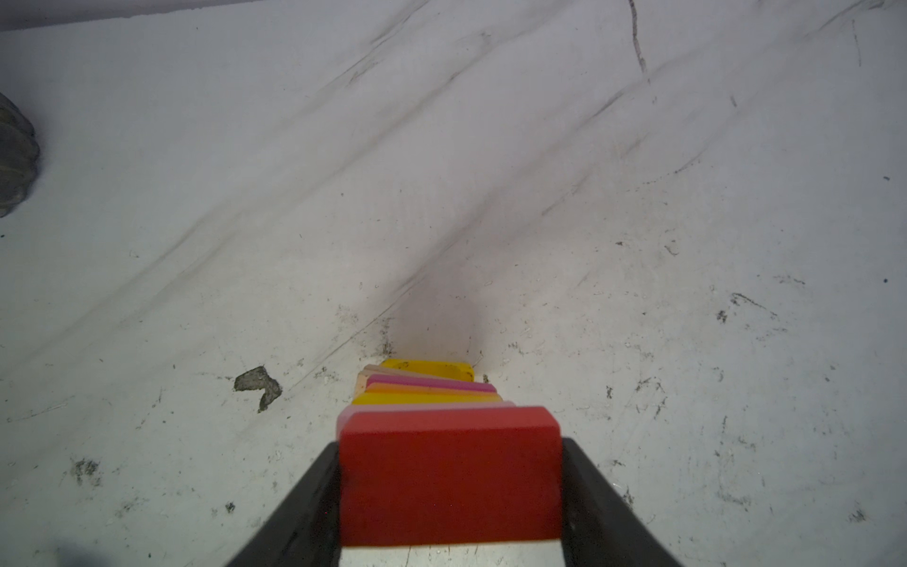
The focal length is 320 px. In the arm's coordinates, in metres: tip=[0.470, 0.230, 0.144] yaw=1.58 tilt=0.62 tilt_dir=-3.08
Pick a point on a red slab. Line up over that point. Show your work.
Red slab: pixel (445, 475)
Where the gripper would land: (444, 456)
Gap right in the image ≈ 0.001 m
Gap up in the image ≈ 0.000 m
Image right, in the arm's axes = (cos(yaw), sin(yaw)) = (cos(1.58), sin(1.58)) = (-0.009, 1.000)
Image up, in the arm's axes = (-sin(yaw), cos(yaw)) = (-1.000, -0.009)
Move = gap right × image right + gap up × image up = 0.001 × (-0.009, 1.000) + 0.000 × (-1.000, -0.009) = (0.000, 0.001) m
Target = tip + move = (0.470, 0.230) + (0.000, 0.001) = (0.470, 0.231) m
Length of the move = √(0.000² + 0.001²) = 0.001 m
Lined up to begin with (within 0.02 m)? 0.001 < 0.02, so yes
